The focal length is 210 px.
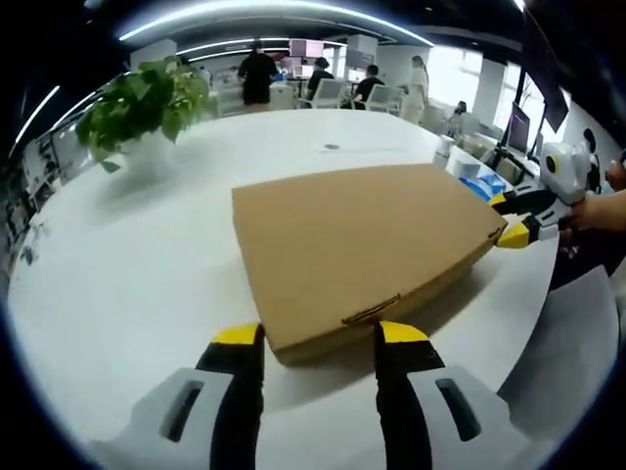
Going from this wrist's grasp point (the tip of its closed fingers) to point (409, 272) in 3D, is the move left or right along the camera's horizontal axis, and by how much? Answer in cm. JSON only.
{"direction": "right", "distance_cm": 6.0}

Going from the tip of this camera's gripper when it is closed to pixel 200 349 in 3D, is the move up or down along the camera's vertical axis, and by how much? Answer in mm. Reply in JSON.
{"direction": "down", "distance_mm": 62}

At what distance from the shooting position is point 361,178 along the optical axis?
0.674 feet

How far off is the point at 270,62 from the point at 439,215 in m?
2.906

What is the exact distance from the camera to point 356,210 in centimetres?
16.6

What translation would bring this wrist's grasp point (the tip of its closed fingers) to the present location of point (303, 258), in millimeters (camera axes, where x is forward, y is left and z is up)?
(2, 8, 35)

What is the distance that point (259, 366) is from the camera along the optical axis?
0.254 feet

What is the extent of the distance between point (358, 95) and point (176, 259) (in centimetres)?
335.2

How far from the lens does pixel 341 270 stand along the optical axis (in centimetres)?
12.1

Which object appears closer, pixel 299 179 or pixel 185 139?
pixel 299 179

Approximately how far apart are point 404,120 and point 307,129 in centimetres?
71.5

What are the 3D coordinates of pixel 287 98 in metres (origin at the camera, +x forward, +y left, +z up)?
(2.506, 0.486, 1.944)

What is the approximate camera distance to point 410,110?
269.2cm

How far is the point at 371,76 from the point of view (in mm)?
2482

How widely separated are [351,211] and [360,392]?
0.521 feet

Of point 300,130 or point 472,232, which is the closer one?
point 472,232

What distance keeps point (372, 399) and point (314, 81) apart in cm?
289.1

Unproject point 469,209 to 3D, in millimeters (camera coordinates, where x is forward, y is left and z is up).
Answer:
(188, -167, 27)

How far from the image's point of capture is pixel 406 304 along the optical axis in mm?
122

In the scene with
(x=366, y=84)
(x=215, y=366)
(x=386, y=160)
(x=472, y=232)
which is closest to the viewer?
(x=215, y=366)

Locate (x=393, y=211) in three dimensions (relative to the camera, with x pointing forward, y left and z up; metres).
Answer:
(0.169, -0.062, 0.018)

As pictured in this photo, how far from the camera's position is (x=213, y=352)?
0.243ft

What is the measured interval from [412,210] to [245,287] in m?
0.188

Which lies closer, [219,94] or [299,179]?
[299,179]

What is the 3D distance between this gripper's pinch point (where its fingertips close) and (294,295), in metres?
0.026

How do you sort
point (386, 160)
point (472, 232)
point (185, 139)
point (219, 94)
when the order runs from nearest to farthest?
point (472, 232) < point (386, 160) < point (185, 139) < point (219, 94)

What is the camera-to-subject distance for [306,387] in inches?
5.61
